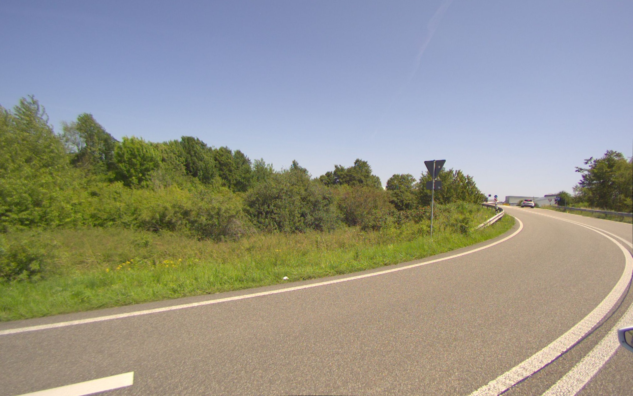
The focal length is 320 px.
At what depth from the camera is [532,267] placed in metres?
7.66

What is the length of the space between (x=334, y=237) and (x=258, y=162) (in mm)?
68275

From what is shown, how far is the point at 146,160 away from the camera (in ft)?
174

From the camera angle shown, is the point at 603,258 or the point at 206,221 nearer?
the point at 603,258

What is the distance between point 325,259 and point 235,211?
9588mm

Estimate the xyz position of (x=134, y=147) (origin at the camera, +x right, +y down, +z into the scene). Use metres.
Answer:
(-29.32, -8.02, 51.47)

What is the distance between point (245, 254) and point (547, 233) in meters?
14.1

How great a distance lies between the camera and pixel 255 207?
68.7 feet

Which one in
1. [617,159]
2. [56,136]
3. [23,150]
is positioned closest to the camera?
[23,150]

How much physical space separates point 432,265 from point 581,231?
13.2 metres

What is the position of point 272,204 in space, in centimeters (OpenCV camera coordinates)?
(-293, 27, 2032)

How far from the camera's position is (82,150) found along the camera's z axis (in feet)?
196

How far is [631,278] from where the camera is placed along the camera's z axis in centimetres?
668

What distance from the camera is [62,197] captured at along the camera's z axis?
61.5 ft

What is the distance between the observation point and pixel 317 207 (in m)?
22.2

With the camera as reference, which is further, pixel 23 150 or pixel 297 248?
pixel 23 150

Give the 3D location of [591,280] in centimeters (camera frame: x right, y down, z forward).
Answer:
(536, 151, 639)

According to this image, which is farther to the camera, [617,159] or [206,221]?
[617,159]

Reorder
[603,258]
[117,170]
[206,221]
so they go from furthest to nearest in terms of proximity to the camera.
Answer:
[117,170] > [206,221] > [603,258]

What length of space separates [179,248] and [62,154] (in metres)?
21.9

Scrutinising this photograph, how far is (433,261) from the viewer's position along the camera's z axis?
832cm

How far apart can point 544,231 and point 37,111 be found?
35458mm

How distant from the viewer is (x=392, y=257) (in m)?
8.54
